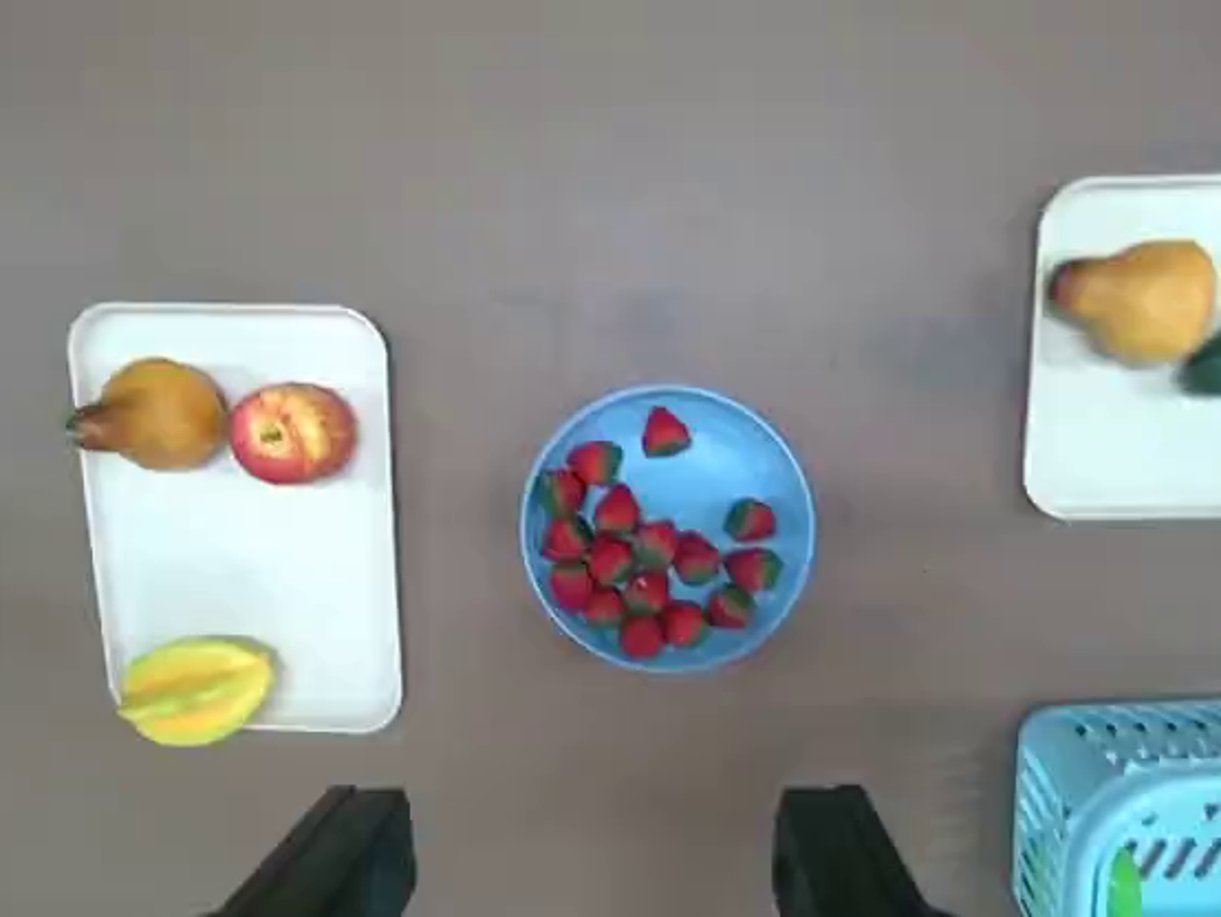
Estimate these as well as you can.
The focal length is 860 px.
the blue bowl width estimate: 19.9 centimetres
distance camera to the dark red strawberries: 58.4 centimetres
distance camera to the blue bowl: 58.5 centimetres
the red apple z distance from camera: 54.1 centimetres
